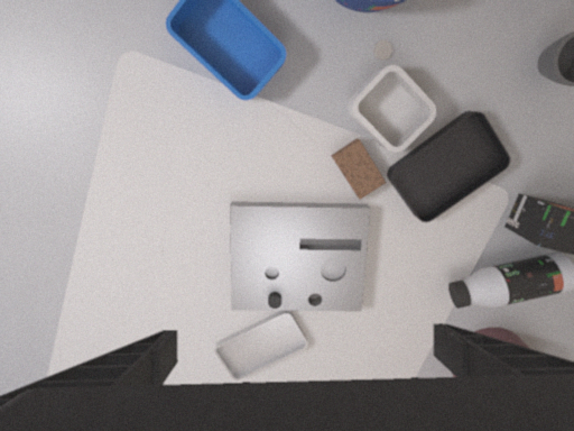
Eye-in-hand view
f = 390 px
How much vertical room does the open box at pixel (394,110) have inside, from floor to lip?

About 1.0 in

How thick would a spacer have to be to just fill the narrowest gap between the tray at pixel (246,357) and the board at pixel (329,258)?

About 0.3 in

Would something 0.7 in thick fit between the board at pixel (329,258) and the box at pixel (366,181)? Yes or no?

No

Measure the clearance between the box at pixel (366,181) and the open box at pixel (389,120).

About 0.5 in

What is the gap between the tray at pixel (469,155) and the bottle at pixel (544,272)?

About 3.1 in

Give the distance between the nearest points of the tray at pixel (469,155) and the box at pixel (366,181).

About 0.2 in

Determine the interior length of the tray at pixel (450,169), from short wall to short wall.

About 4.3 in

